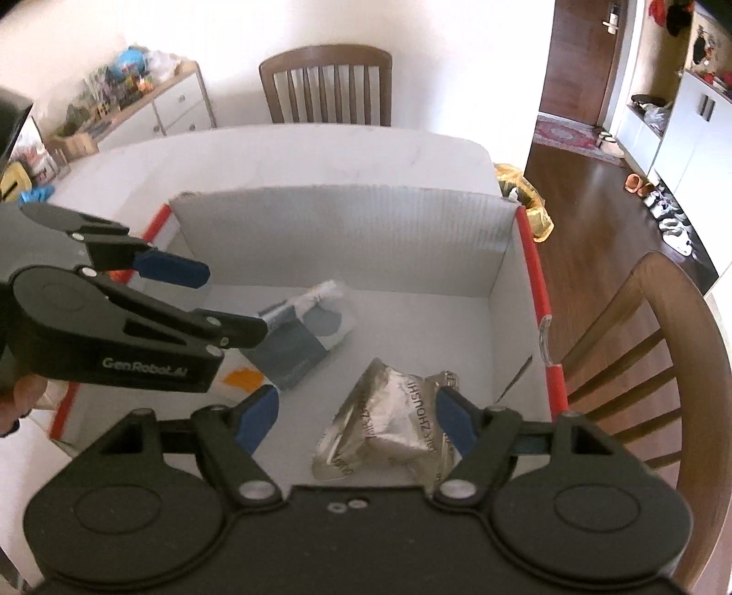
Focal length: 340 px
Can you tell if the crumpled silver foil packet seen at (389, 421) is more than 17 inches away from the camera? Nope.
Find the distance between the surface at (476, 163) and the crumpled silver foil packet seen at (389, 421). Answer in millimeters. Approx. 389 millimeters.
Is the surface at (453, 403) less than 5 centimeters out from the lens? Nope.
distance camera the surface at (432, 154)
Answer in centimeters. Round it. Approx. 45 centimeters.
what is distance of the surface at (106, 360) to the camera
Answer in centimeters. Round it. Approx. 7 centimeters.
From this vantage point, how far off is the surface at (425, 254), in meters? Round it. Approx. 0.26 meters.
